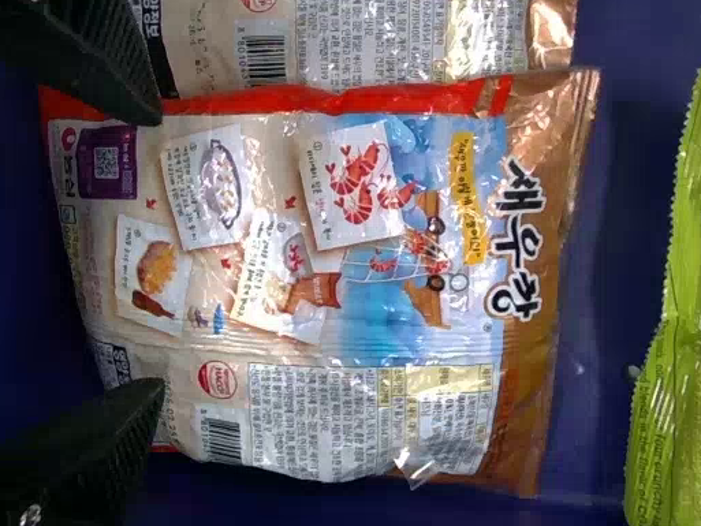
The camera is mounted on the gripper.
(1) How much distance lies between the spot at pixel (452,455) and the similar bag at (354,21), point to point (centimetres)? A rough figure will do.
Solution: ~16 cm
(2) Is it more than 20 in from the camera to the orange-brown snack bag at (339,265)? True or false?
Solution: false
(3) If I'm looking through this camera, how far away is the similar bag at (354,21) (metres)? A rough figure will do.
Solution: Depth: 0.19 m.
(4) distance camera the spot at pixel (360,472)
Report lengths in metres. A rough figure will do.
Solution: About 0.20 m.
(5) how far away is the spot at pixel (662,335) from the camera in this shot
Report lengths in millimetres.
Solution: About 187 mm.
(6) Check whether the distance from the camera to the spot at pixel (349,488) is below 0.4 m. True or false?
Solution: true
